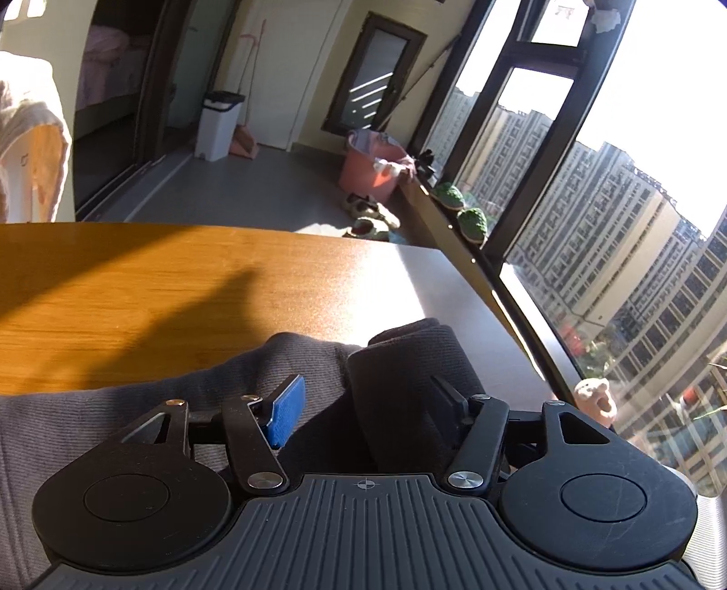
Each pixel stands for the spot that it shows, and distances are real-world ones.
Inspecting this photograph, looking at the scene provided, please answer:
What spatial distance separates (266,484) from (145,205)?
150.1cm

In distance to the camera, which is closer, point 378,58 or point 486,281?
point 486,281

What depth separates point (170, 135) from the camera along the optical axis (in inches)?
60.44

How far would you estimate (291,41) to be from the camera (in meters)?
1.715

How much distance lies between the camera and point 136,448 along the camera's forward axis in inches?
2.41

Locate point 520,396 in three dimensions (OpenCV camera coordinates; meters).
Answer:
(0.146, 0.091, 0.287)

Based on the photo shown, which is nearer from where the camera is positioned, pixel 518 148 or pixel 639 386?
pixel 639 386

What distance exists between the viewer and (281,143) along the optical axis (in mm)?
2192

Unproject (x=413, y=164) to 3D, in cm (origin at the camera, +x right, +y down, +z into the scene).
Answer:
(30.3, -83.7, 198.1)

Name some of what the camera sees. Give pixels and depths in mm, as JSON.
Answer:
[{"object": "wooden table", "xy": [136, 290], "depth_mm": 213}, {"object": "dark grey knit garment", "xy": [113, 408], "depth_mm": 122}, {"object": "pink bucket", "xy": [370, 165], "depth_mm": 1801}]

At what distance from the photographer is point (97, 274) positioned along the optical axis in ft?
0.673

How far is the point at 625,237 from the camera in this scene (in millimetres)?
879

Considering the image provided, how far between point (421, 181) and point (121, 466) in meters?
2.147

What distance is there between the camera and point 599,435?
0.223 feet

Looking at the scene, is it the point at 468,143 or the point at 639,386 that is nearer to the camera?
the point at 639,386

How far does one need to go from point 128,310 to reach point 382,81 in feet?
8.007

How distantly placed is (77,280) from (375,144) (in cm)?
215.8

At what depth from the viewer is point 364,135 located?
206.1 centimetres
